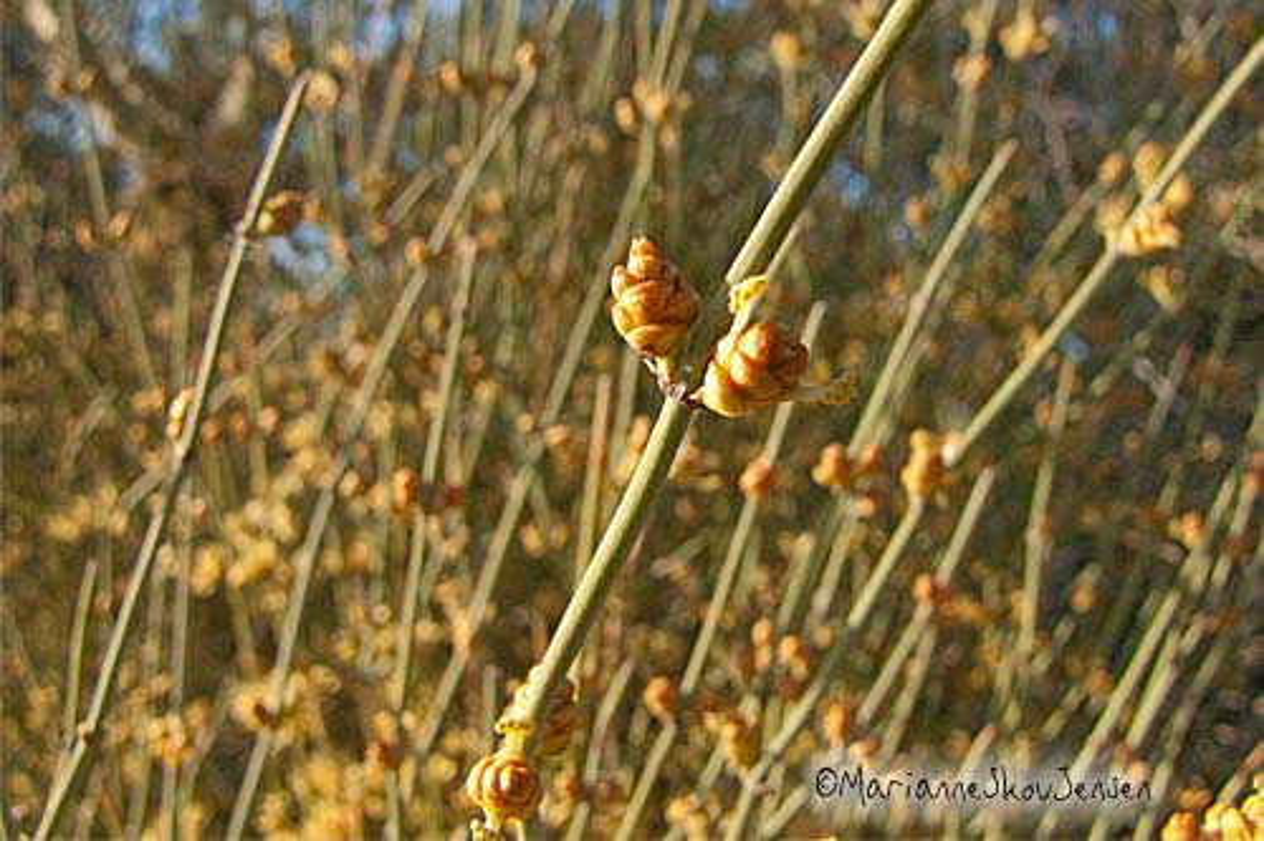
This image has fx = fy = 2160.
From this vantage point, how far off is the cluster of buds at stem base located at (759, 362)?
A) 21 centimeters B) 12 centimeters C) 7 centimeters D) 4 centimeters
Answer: B
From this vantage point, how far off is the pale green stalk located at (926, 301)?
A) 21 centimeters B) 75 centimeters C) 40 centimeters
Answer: A
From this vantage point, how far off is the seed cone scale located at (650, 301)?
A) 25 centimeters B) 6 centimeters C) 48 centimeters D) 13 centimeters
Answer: D
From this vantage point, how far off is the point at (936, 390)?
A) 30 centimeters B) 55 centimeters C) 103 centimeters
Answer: A
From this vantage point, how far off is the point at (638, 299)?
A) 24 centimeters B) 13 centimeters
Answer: B
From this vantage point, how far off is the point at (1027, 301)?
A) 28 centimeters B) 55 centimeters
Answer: A
